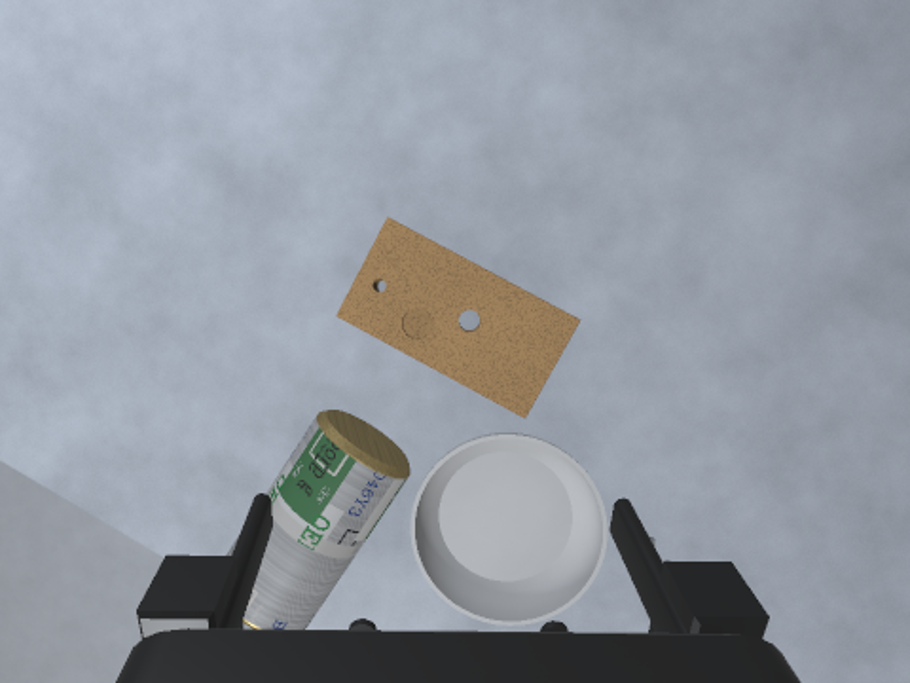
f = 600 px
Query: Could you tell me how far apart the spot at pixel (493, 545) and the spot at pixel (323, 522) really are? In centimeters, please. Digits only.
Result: 12
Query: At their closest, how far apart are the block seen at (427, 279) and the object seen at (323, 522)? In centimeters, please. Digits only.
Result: 5
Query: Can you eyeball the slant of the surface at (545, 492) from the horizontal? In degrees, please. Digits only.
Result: 0
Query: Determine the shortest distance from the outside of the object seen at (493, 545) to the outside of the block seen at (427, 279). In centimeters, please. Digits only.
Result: 1
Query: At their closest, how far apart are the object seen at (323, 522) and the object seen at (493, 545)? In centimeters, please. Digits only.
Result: 1
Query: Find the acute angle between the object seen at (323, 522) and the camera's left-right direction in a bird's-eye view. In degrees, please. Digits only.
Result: 56
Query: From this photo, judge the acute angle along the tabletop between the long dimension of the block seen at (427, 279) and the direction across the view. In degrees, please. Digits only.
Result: 28
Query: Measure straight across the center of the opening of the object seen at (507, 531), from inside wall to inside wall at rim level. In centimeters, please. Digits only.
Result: 11
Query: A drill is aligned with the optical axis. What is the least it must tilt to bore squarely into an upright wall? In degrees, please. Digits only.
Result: 86
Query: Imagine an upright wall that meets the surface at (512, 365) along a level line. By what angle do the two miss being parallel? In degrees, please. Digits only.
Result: 90
